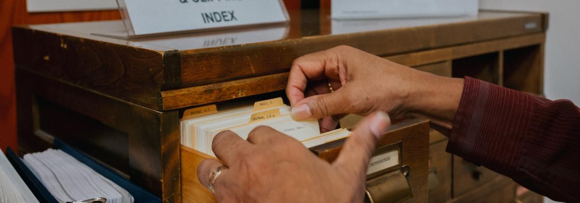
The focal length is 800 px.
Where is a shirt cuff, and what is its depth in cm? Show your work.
Pixel: (490, 125)
Edges: (489, 168), (490, 83)
Apparent span = √((490 - 489)² + (168 - 83)²) = 85 px
Real span ≈ 7.6 cm
Distance = focal length × real span / apparent span = 800 × 7.6 / 85 = 71.5 cm
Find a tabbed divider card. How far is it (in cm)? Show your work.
Pixel: (250, 121)
Edges: (181, 125), (348, 131)
Apparent span = √((348 - 181)² + (131 - 125)²) = 167 px
Real span ≈ 13.0 cm
Distance = focal length × real span / apparent span = 800 × 13.0 / 167 = 62.3 cm
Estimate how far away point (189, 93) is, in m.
0.611
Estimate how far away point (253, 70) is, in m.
0.647
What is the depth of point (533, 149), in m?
0.715
